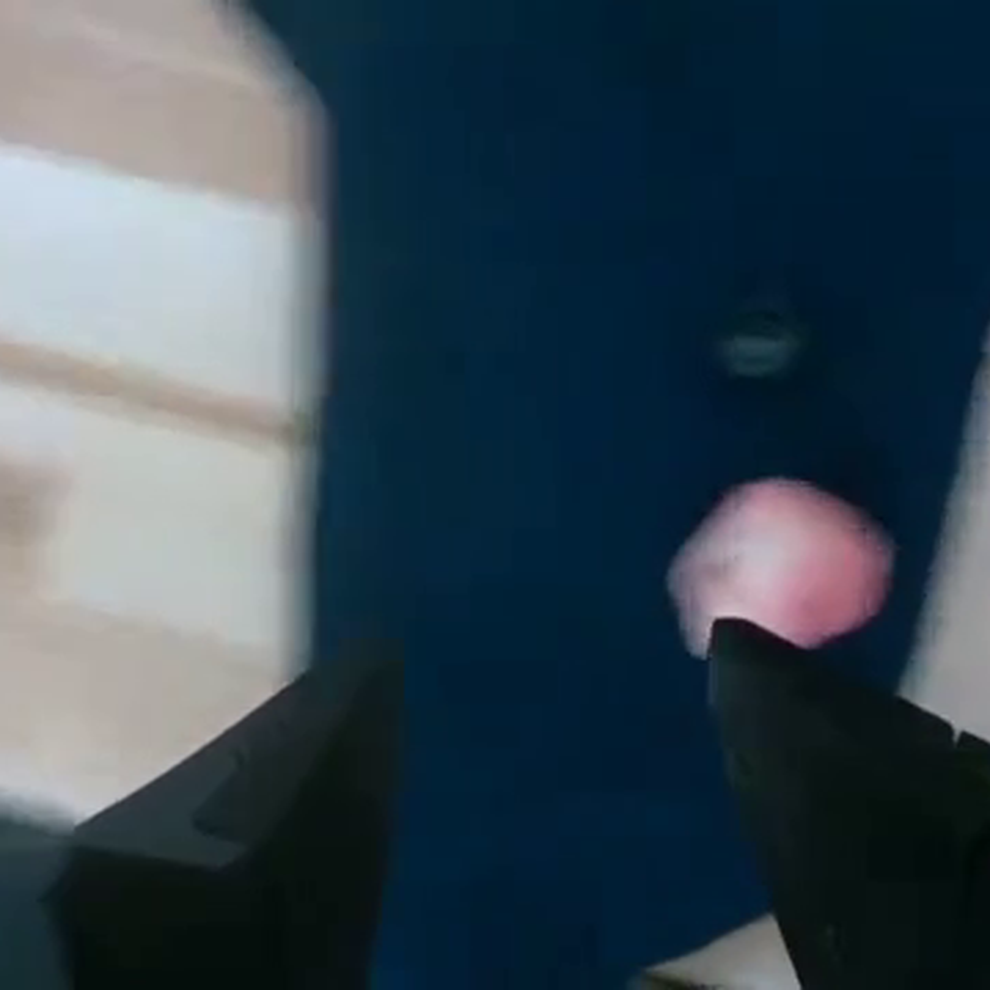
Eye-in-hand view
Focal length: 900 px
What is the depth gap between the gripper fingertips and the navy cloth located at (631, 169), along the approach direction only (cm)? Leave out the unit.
5.9
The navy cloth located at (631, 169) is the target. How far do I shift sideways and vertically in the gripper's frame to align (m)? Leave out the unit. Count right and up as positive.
(+0.015, +0.055)
